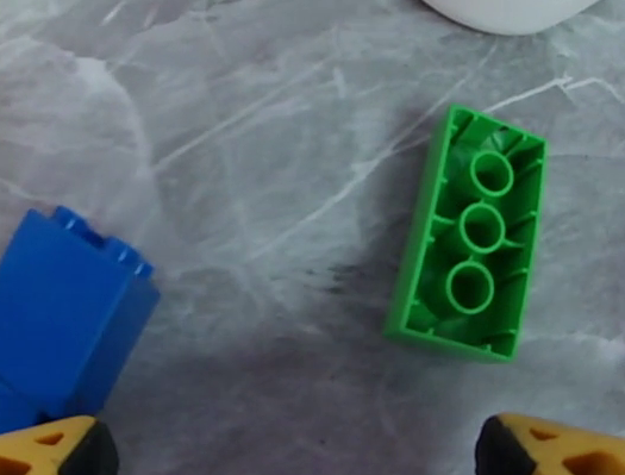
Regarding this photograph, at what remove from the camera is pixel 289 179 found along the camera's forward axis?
145mm

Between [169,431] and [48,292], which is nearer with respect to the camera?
[48,292]

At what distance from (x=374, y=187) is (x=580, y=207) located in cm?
7.4

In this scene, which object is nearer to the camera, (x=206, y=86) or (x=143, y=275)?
(x=143, y=275)

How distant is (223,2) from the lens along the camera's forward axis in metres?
0.158

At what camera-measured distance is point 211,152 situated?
0.474ft

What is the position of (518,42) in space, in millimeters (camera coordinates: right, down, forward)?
(79, -72, 167)

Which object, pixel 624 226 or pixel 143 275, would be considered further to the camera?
pixel 624 226

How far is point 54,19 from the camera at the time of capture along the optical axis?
151mm

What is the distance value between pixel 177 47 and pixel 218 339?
94 mm

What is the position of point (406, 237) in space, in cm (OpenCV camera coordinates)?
(2.7, 0.0, 14.4)

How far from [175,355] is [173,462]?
3.0 centimetres

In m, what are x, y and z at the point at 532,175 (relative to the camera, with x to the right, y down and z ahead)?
(0.062, -0.017, 0.131)

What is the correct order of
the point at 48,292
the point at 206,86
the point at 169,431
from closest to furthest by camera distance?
the point at 48,292, the point at 169,431, the point at 206,86

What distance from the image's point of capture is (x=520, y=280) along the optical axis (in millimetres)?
121

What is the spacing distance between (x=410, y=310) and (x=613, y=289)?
82mm

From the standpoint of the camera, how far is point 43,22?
0.151 metres

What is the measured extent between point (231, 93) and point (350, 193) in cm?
4.8

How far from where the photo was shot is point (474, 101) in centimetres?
15.8

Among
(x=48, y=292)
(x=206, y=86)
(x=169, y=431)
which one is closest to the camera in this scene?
(x=48, y=292)

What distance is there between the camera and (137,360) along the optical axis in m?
0.128

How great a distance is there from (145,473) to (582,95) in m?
0.195

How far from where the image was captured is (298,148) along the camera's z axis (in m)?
0.147
